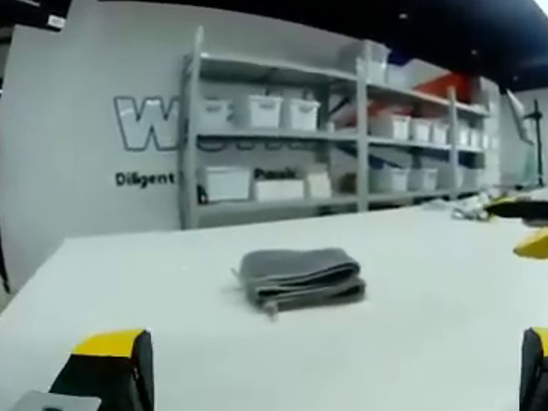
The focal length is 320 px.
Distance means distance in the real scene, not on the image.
how far away is the spot at (301,117) from the spot at (132,2)
1.96m
Quick one: the spot at (461,115) or the spot at (408,292), which is farther out from the camera?
The spot at (461,115)
From the white worktop @ (341,390), how far is the spot at (103,46)?
2.98m
How far into the scene is the white worktop @ (341,390), counting from the camera?
0.27m
Distance from camera to the spot at (470,121): does it exceed 3.2m?
Yes
Guess how far the spot at (301,117) is from the lens.
2.47m
What's the distance to the spot at (171,109) from the camera position?
2.65m
Calculate the distance from the spot at (470,121) to the spot at (171,109).
4.17m
